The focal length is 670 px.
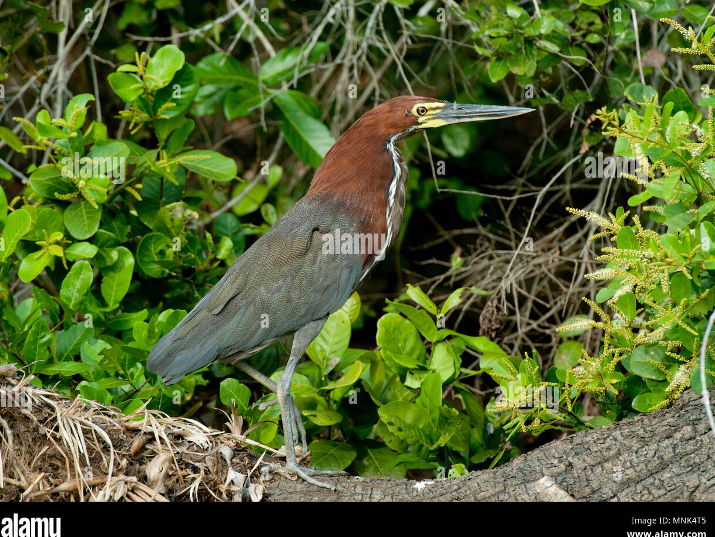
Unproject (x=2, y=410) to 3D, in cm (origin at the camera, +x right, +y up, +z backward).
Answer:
(-114, -46, -213)

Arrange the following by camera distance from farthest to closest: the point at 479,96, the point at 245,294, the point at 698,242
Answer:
1. the point at 479,96
2. the point at 245,294
3. the point at 698,242

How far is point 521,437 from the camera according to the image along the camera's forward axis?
4.42 m

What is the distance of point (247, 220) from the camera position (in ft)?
15.6

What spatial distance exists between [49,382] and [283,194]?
7.28ft

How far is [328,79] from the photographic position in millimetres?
5120

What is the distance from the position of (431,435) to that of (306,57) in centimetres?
233

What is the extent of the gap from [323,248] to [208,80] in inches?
53.4

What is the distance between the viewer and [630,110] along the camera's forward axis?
2319 millimetres

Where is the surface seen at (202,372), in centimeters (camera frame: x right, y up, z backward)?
(-75, -50, -323)

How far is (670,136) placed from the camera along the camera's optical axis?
211 cm

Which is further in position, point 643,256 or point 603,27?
point 603,27

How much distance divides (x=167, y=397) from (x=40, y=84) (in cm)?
236

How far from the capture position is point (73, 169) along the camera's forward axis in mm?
3019

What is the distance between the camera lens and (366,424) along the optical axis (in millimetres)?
2989

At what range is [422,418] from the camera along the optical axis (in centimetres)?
263

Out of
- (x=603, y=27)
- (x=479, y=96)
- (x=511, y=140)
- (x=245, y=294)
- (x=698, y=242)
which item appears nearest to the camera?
(x=698, y=242)

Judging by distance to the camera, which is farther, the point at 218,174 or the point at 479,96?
the point at 479,96

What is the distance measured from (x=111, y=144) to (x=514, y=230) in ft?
7.34

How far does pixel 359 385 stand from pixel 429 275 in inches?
97.7

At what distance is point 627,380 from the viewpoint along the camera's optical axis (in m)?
2.43

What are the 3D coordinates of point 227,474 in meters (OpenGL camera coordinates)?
(-0.44, -0.70, -2.27)

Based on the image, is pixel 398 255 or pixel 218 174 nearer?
pixel 218 174
